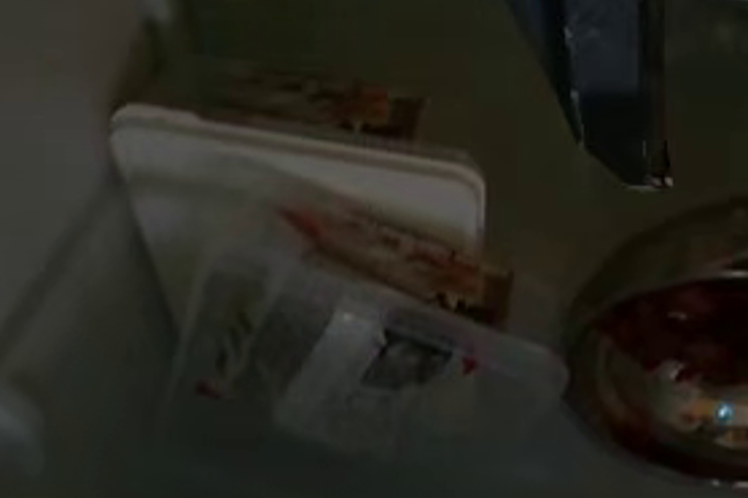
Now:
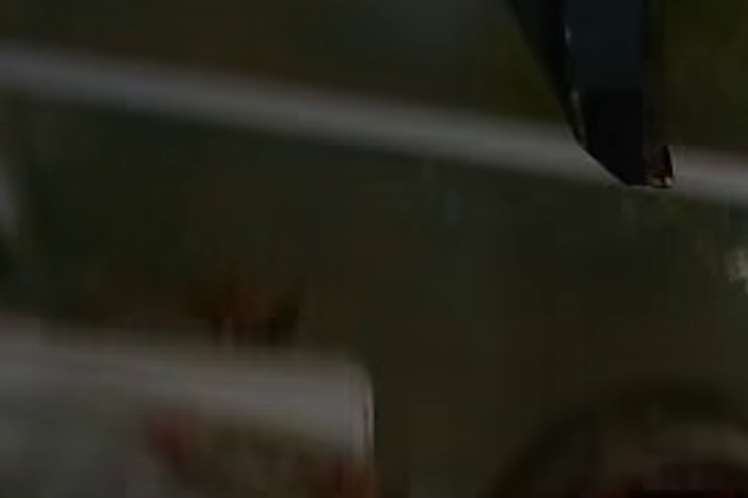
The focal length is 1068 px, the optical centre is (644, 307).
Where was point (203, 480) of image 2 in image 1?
[334, 259]
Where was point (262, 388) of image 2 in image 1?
[386, 180]
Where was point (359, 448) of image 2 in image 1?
[470, 240]
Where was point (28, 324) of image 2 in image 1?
[183, 112]
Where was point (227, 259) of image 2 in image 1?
[354, 62]
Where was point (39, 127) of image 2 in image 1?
out of view
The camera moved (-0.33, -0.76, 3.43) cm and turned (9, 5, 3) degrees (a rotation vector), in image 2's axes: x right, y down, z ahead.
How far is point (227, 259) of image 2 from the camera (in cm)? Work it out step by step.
Same point in image 1: (354, 62)
Lens distortion: small
Corrected for the turn = (354, 62) rotated by (-9, -5, -3) degrees = (251, 247)
Shift in x = 251 − 227 = 24 px
Pixels from centre = 251 − 644 = -393 px
Depth = (focal length × move right − pixels from centre × move ahead) / shift = (1068 × (-0.33) − (-393) × 3.43) / 24 = (-352.44 − (-1347.99)) / 24 = 995.55 / 24 = 41.5 cm
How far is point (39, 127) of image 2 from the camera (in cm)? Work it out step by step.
Same point in image 1: out of view, so can't triangulate
Depth ≈ 37.8 cm
